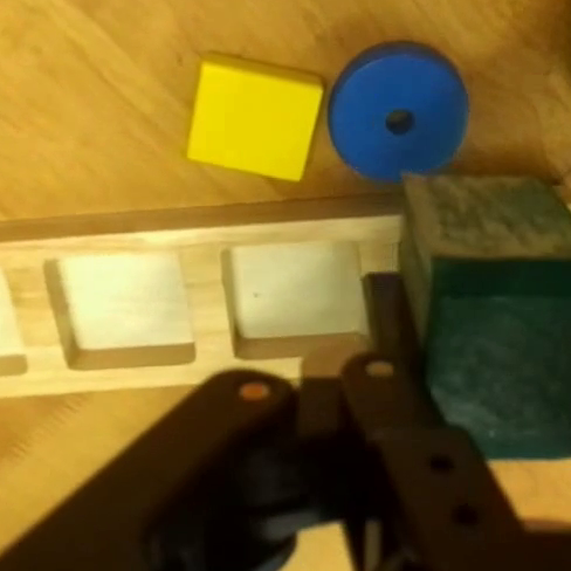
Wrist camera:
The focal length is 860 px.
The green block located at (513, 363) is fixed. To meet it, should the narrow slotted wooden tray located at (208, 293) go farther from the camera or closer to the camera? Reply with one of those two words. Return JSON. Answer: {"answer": "closer"}
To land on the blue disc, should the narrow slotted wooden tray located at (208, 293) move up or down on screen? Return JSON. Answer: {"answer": "up"}
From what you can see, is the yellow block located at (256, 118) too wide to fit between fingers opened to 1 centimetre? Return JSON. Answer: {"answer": true}
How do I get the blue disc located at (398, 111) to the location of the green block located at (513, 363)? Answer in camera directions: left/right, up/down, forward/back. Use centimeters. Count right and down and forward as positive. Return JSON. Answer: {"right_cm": 1.0, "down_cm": 5.3, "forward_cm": -9.4}
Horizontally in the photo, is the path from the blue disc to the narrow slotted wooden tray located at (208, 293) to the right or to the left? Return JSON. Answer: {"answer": "left"}
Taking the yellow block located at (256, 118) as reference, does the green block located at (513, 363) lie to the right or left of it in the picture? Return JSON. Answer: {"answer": "right"}
